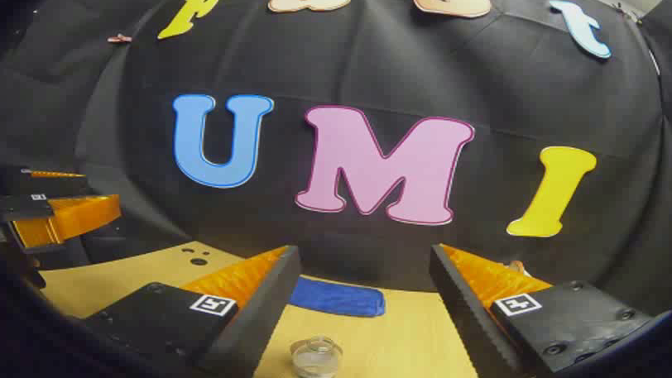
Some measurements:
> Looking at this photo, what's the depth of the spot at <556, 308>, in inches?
I'd estimate 2.4 in.
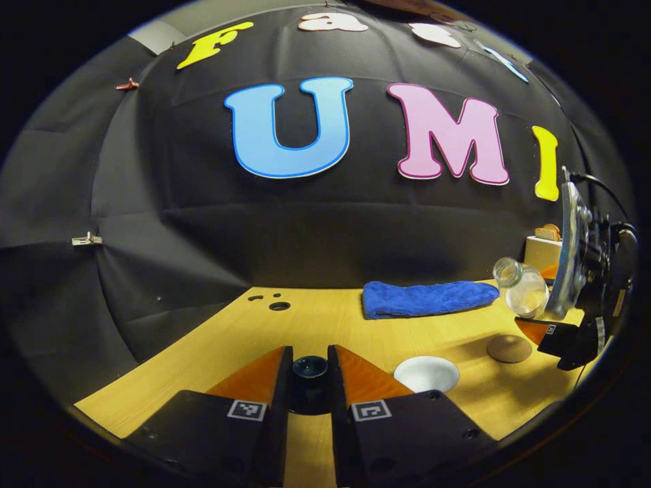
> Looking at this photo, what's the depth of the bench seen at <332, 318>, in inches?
I'd estimate 17.8 in.
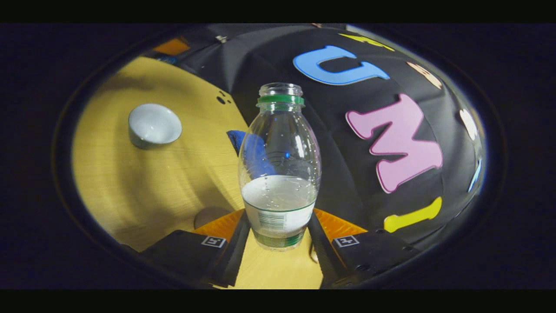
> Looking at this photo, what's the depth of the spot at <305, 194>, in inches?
I'd estimate 3.9 in.
